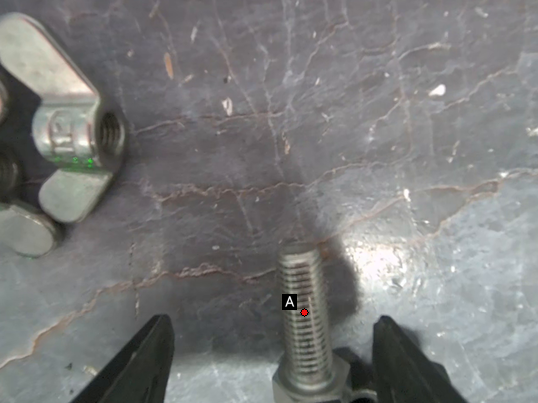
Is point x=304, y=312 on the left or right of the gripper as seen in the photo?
My answer: right.
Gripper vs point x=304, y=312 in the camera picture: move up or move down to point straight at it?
Up, in its own frame.
